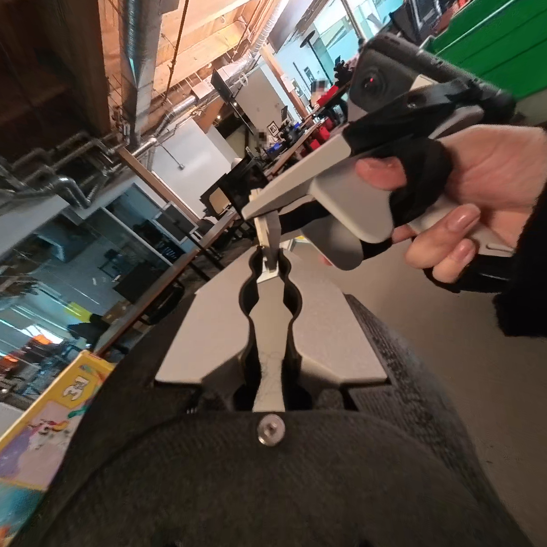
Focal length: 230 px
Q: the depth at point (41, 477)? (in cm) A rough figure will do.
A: about 21 cm
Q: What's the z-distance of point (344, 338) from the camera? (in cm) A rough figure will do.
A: about 8 cm
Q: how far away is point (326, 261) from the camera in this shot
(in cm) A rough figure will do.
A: about 22 cm
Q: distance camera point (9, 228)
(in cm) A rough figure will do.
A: about 352 cm
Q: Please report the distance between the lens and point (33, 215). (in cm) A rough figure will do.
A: about 366 cm
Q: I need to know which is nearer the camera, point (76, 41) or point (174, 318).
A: point (174, 318)
